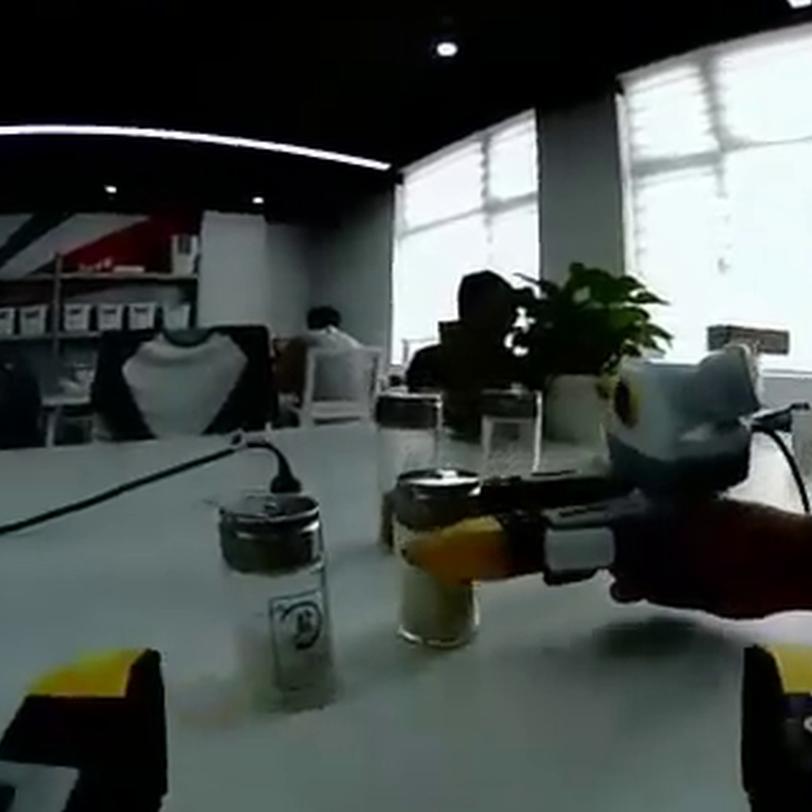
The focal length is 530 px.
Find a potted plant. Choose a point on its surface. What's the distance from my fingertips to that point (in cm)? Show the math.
Where the fingertips would meet: pixel (447, 628), depth ≈ 12.4 cm
Potted plant: pixel (588, 322), depth ≈ 100.1 cm
Ahead = object depth − fingertip depth = 100.1 − 12.4 = 87.7 cm
Right of the fingertips ≈ 25.6 cm
Down from the fingertips ≈ -24.7 cm
Distance = √(ahead² + right² + down²) = √(87.7² + 25.6² + (-24.7)²) = 94.6 cm
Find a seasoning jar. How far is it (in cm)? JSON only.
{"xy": [269, 527], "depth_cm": 19.4}
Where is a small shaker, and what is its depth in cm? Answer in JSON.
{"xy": [408, 413], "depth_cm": 40.4}
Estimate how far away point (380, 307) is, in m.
4.565
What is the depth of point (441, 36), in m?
2.291
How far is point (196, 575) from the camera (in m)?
0.338
